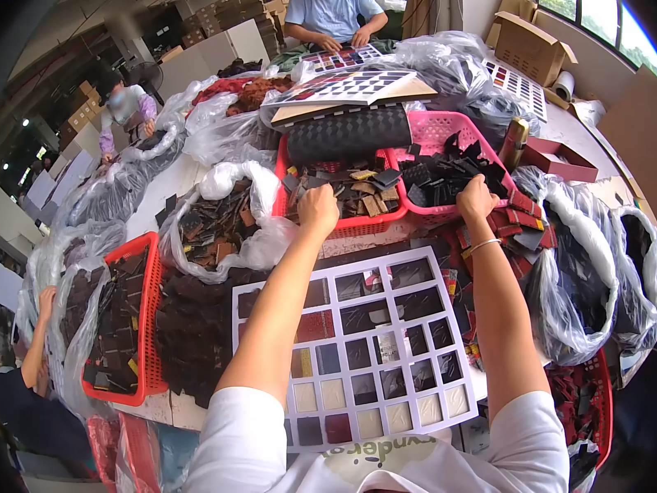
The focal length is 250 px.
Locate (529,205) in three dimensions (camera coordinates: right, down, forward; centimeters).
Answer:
(43.4, -8.8, 41.1)

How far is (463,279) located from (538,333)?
8.97 inches

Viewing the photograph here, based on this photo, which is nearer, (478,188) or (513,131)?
(478,188)

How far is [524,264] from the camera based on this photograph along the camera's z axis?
0.402 m

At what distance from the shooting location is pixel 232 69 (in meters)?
1.232

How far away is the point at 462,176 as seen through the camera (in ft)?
1.614

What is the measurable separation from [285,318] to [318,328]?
16.7 cm

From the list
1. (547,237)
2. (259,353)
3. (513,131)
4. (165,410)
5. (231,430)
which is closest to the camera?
(231,430)

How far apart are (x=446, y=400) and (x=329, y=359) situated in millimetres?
221

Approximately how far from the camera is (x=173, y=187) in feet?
2.790

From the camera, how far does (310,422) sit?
0.356 m

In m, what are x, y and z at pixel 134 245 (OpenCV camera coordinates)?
(-0.556, -0.003, 0.567)

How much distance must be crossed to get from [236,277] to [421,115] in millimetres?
691

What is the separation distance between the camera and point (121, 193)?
0.795 m

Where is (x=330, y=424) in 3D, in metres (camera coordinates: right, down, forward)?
(0.005, 0.300, 0.349)

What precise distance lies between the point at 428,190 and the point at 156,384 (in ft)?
2.464

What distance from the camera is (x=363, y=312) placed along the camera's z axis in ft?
1.469

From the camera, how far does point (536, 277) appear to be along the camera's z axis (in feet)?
1.306

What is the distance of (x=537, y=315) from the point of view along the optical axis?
38.2 cm

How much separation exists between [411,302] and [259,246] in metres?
0.314

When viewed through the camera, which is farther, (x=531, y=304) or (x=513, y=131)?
(x=513, y=131)

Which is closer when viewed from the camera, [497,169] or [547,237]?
[547,237]

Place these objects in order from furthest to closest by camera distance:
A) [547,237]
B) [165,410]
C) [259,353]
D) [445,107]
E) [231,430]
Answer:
[445,107], [165,410], [547,237], [259,353], [231,430]
